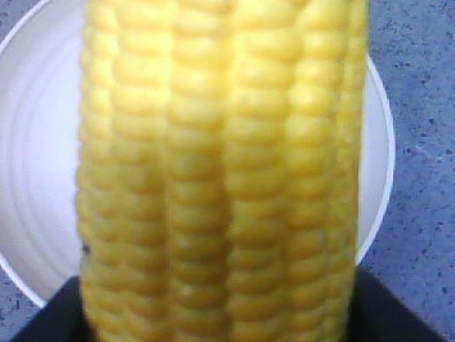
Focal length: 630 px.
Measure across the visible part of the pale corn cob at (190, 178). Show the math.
Actual size ≈ 4.1 cm
Endpoints: (77, 173), (356, 186)
Size in pixels = √((356 - 77)² + (186 - 173)²) = 279 px
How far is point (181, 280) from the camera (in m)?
0.088
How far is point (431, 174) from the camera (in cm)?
31.1
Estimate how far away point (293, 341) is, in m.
0.093
